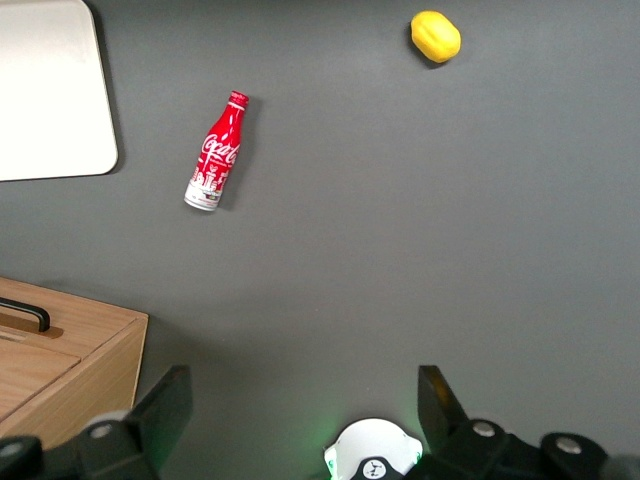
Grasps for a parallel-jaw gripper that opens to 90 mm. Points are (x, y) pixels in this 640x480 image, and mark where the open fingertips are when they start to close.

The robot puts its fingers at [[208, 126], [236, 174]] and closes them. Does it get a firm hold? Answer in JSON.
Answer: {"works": true}

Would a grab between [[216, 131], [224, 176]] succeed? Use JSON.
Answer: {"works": false, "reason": "too_narrow"}

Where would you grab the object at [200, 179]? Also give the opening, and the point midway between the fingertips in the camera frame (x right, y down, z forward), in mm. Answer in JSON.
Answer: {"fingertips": [[200, 143], [242, 160]], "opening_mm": 72, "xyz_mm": [-167, -143, 624]}

